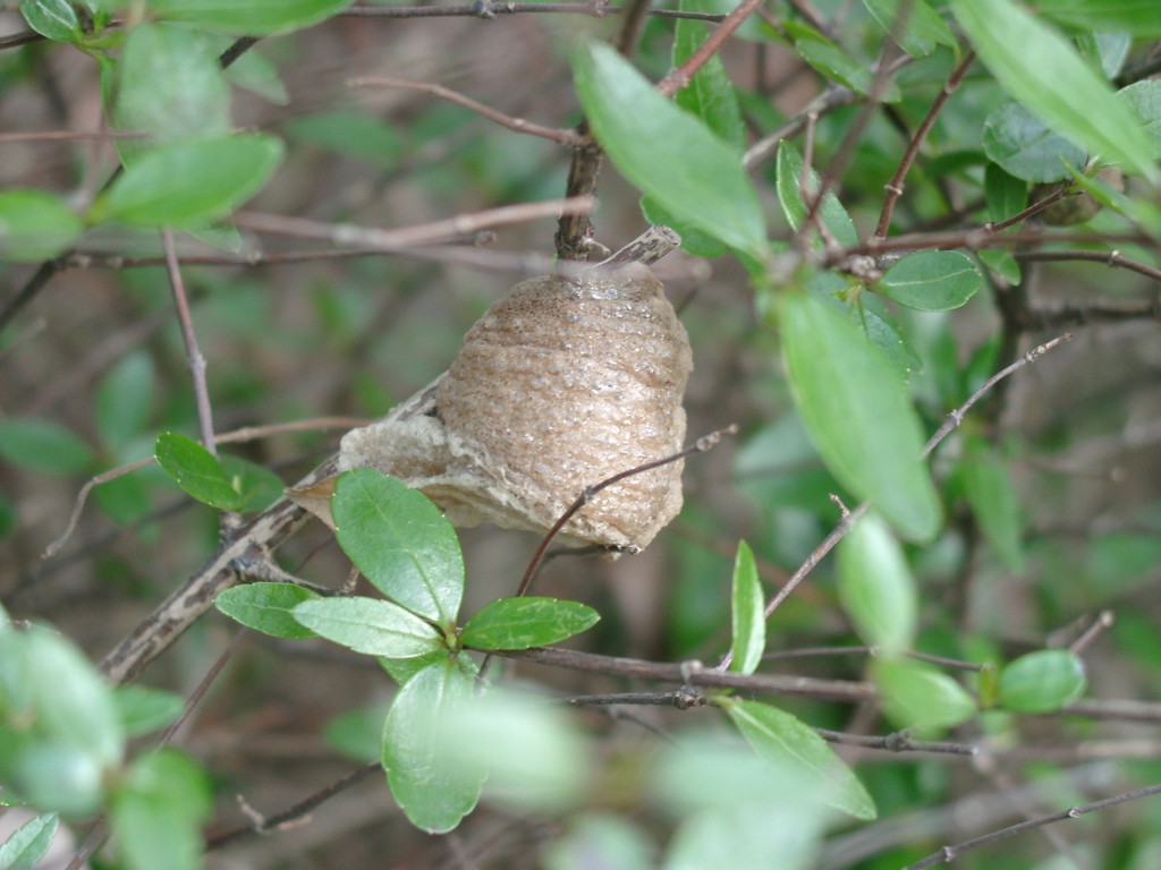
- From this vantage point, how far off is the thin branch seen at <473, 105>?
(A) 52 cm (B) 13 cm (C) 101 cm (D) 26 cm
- (B)
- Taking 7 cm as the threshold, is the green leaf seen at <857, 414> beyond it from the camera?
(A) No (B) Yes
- (B)
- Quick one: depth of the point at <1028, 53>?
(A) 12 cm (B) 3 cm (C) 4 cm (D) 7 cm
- (A)
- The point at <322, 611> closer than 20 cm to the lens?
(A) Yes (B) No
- (A)
